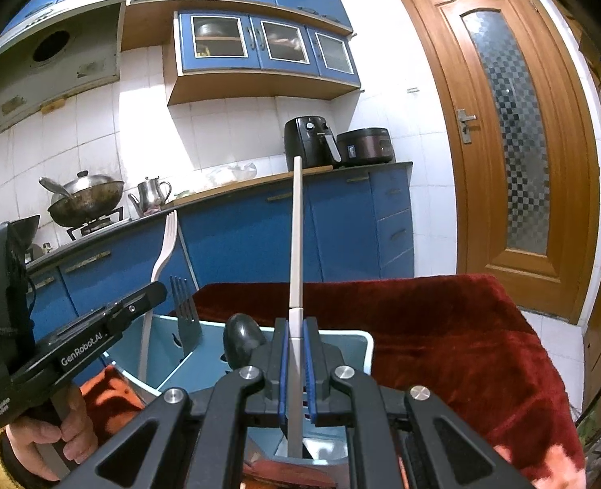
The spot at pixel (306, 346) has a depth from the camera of 0.095 m.
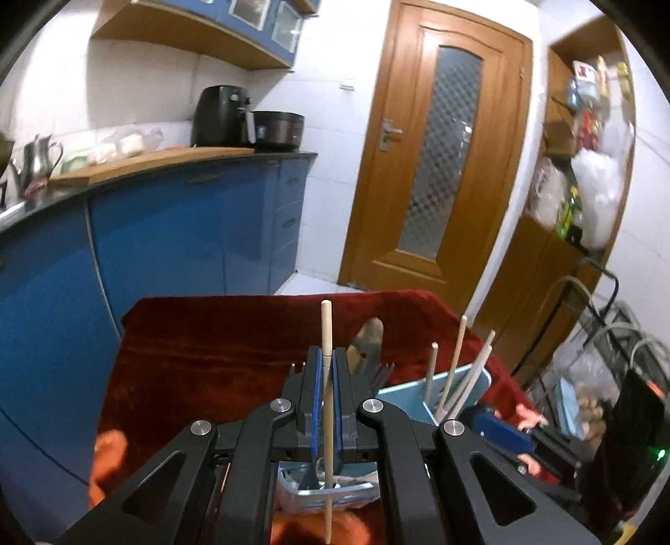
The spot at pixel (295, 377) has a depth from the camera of 0.101 m.
